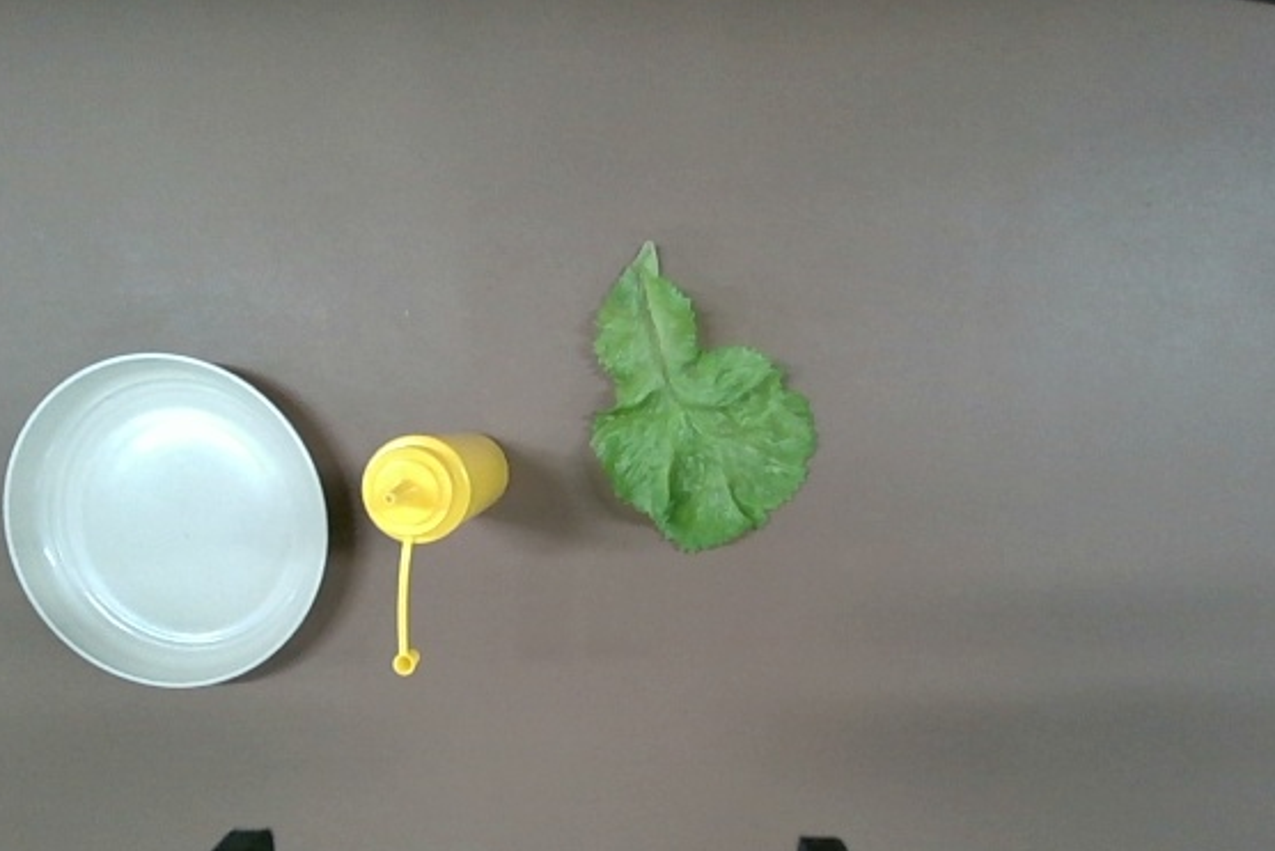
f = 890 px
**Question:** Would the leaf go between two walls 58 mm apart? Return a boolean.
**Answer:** false

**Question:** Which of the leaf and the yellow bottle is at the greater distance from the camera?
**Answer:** the leaf

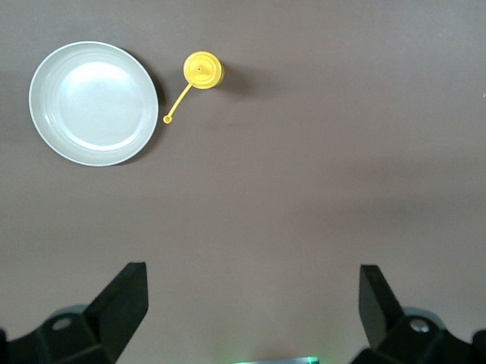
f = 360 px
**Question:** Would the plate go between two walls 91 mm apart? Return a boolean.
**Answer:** false

